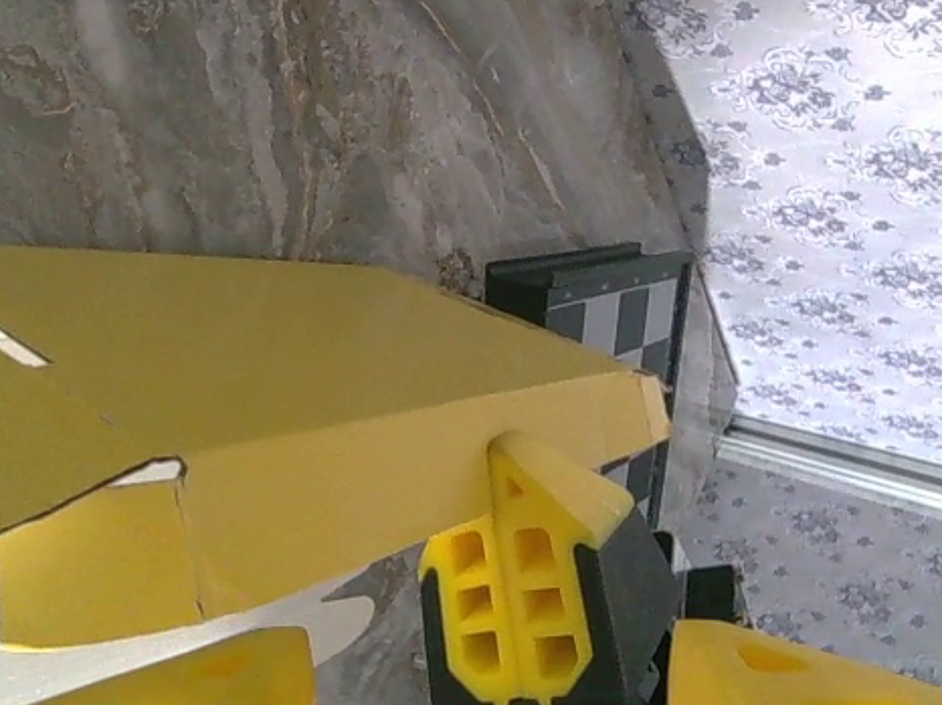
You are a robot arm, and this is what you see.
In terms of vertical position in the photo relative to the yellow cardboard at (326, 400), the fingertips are further down.
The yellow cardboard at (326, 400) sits 9.4 centimeters from the gripper's fingertips.
